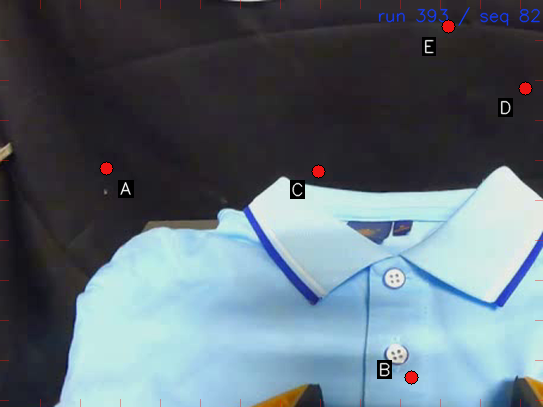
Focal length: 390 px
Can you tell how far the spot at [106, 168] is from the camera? 813 millimeters.
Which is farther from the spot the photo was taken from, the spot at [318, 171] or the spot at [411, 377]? The spot at [318, 171].
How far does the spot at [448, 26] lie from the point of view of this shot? 502 millimeters.
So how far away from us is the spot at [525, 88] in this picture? 529 millimeters.
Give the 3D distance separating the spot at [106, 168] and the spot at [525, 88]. 840 millimeters.
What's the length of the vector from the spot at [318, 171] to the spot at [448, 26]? 373 millimeters.
